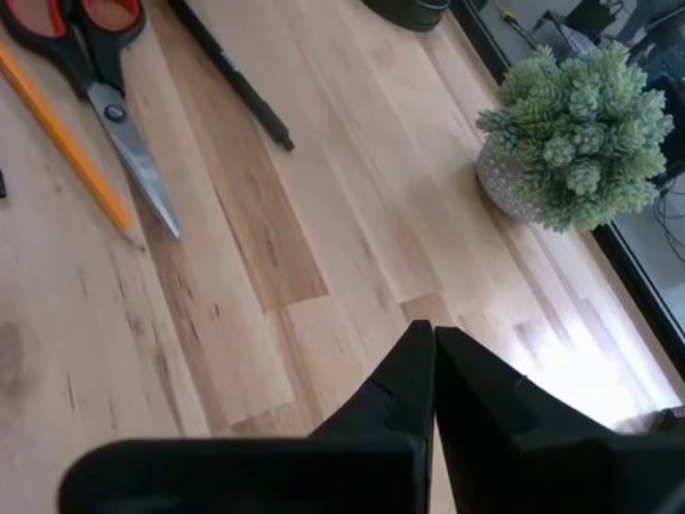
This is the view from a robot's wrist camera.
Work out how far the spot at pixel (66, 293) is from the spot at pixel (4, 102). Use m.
0.109

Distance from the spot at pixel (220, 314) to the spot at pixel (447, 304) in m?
0.154

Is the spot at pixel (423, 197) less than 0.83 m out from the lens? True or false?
true

